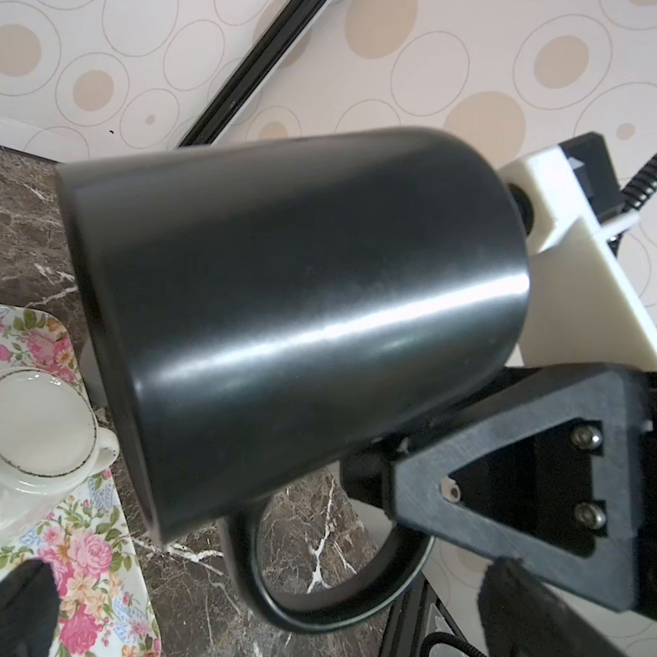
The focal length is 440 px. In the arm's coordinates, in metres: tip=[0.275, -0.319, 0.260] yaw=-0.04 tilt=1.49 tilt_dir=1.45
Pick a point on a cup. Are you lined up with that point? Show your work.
Cup: at (16, 459)
Going straight down, the gripper lands: below the picture
Offset right in the picture ~ -0.031 m
Offset up in the picture ~ 0.119 m
Picture right, in the arm's axes = (cos(yaw), sin(yaw)) = (cos(-0.04), sin(-0.04)) = (0.999, -0.040)
Picture up, in the arm's axes = (-sin(yaw), cos(yaw)) = (0.040, 0.999)
Move = offset right * picture right + offset up * picture up = -0.031 * (0.999, -0.040) + 0.119 * (0.040, 0.999) = (-0.026, 0.120) m
Goal = tip + move = (0.275, -0.319) + (-0.026, 0.120) = (0.249, -0.199) m
Distance to move = sqrt((-0.026)**2 + 0.120**2) = 0.123 m
Lined up (within 0.02 m)? 0.123 >= 0.02, so no
